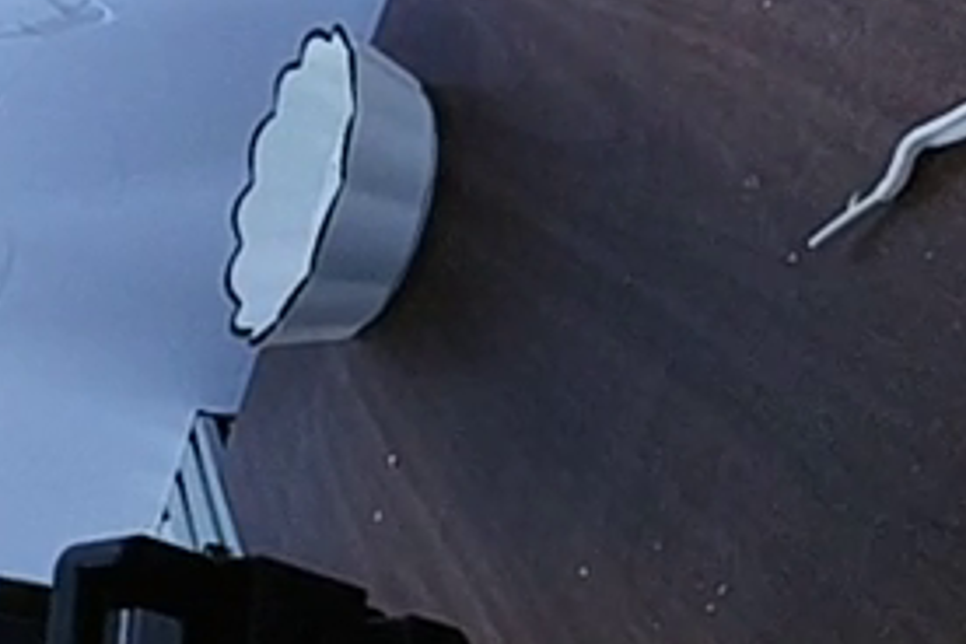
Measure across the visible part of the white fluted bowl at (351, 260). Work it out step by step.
Actual span ≈ 12.2 cm
Edges: (294, 340), (377, 51)
Span in pixels = √((377 − 294)² + (340 − 51)²) = 301 px
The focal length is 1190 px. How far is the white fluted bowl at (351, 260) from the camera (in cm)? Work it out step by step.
Distance from the camera = focal length × actual span ÷ span in pixels = 1190 × 12.2 ÷ 301 = 48.2 cm
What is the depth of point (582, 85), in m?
0.39
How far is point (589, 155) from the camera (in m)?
0.37
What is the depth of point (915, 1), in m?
0.25
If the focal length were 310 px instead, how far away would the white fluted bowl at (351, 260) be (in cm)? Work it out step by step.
Distance from the camera = focal length × actual span ÷ span in pixels = 310 × 12.2 ÷ 301 = 12.6 cm
